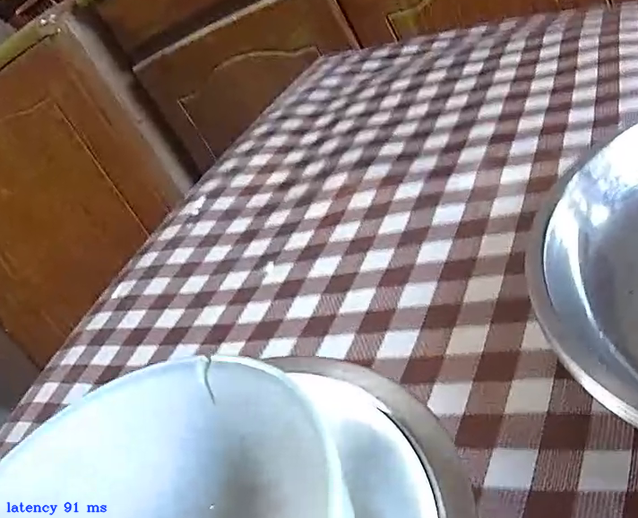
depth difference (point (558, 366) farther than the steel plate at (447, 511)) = 0.113 meters
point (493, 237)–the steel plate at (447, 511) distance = 0.209 meters
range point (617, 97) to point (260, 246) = 0.230 meters
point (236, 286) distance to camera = 0.372 meters
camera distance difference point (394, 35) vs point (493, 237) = 0.499 meters
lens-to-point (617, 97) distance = 0.355 meters
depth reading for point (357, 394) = 0.133 meters
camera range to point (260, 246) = 0.398 meters
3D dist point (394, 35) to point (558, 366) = 0.662 meters
